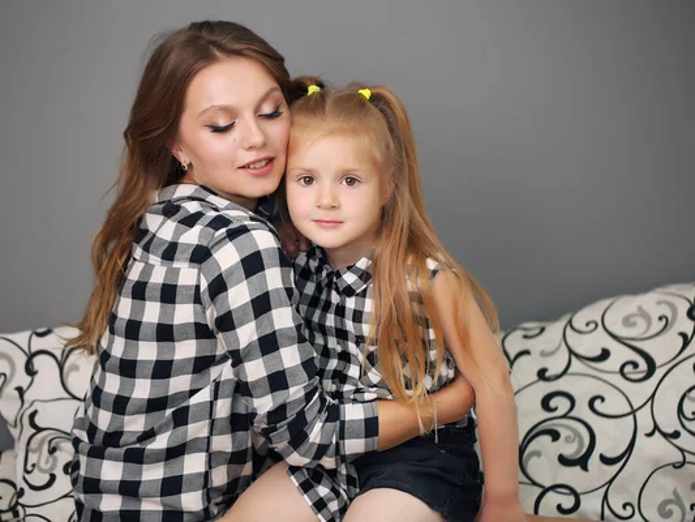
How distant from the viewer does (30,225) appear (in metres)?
1.77

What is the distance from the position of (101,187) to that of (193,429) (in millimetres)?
821

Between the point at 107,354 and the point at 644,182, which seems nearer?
the point at 107,354

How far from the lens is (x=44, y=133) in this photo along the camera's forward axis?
1.71 m

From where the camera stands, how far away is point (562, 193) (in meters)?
1.89

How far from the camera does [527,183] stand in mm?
1874

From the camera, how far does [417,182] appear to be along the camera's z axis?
51.2 inches

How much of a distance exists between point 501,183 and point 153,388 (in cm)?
108

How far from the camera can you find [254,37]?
1300 mm

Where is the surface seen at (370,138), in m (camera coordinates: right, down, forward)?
(0.04, -0.22, 1.24)

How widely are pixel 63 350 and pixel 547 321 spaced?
1270 mm

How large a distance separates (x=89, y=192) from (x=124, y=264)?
1.61 feet

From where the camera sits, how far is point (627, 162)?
189 centimetres

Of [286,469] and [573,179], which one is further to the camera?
[573,179]

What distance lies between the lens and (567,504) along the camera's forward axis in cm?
150

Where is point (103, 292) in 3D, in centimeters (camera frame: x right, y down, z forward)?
(-48, 6, 139)

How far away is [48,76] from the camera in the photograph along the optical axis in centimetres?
169

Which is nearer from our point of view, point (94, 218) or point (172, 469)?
point (172, 469)

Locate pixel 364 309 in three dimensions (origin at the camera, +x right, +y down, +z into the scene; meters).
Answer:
(0.03, 0.09, 1.28)

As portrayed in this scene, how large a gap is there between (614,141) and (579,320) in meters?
0.49

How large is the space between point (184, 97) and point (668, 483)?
126 cm
